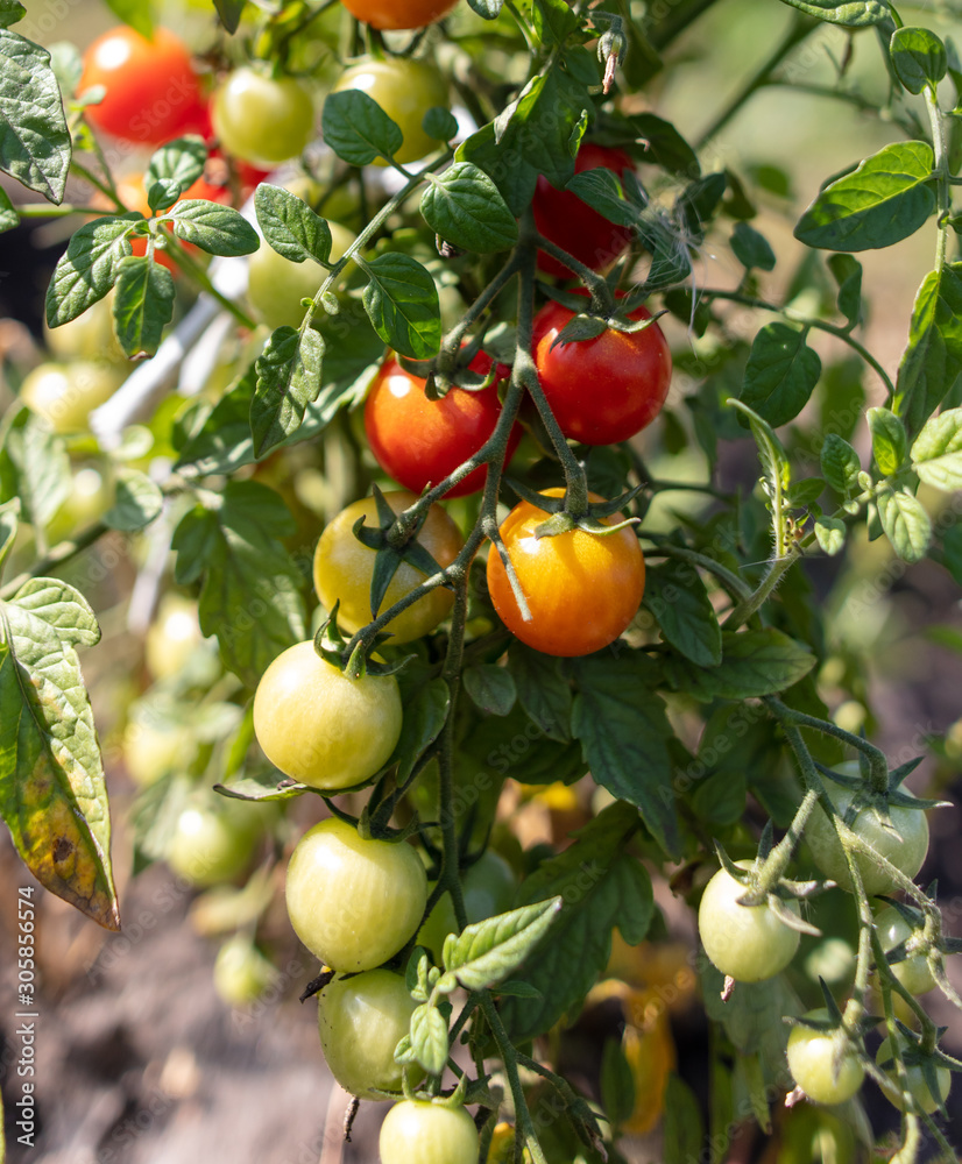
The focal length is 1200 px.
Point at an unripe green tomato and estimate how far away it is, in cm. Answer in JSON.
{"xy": [325, 719], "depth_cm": 23.0}
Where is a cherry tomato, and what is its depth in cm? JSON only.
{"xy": [567, 582], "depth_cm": 23.1}
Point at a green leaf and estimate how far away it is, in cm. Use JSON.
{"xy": [582, 918], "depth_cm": 27.7}
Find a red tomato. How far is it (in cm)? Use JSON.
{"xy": [431, 427], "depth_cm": 24.9}
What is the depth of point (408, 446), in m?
0.252
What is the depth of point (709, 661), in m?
0.254
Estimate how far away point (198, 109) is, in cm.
37.8
